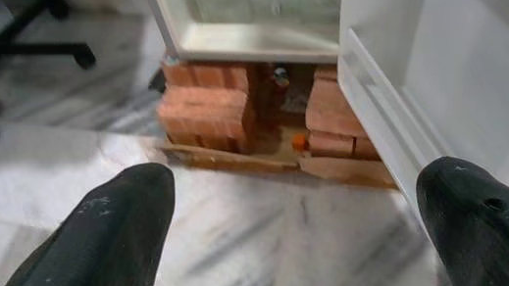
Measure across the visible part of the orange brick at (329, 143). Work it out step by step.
Physical span ≈ 9.2 cm
Opposite edges: (309, 143), (353, 145)
Apparent span = √((353 − 309)² + (145 − 143)²) = 44 px
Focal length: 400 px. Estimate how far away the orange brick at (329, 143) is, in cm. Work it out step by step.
Distance from the camera = focal length × physical span ÷ apparent span = 400 × 9.2 ÷ 44 = 83.6 cm
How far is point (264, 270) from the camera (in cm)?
80.8
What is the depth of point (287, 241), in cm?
83.7
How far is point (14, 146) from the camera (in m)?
1.065
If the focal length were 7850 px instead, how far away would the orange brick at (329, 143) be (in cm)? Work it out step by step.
Distance from the camera = focal length × physical span ÷ apparent span = 7850 × 9.2 ÷ 44 = 1641.4 cm
